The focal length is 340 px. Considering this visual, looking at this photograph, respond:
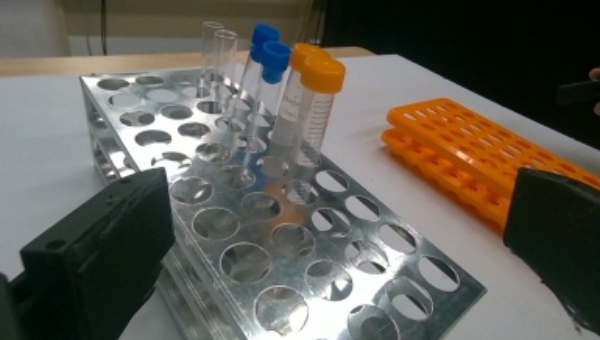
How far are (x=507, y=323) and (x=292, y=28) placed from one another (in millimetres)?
1923

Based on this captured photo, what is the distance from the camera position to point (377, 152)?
0.374 metres

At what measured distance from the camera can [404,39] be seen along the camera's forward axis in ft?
4.727

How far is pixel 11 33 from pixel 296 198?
2.639 m

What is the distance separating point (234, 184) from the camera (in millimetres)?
166

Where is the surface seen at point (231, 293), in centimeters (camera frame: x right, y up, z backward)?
(-2.4, -4.3, -11.7)

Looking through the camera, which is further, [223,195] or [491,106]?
[491,106]

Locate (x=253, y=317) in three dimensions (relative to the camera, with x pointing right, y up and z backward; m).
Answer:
(-0.016, -0.049, -0.112)

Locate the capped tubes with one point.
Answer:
(295, 117)

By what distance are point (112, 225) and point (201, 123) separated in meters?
0.147

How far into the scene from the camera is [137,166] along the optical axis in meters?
0.162

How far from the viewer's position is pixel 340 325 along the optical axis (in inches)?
4.61

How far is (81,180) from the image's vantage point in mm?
244

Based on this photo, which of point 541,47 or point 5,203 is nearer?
point 5,203

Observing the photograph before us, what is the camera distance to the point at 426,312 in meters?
0.129

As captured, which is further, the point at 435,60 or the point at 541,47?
the point at 435,60

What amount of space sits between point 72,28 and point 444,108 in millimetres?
1487

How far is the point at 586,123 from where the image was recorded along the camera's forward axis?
985mm
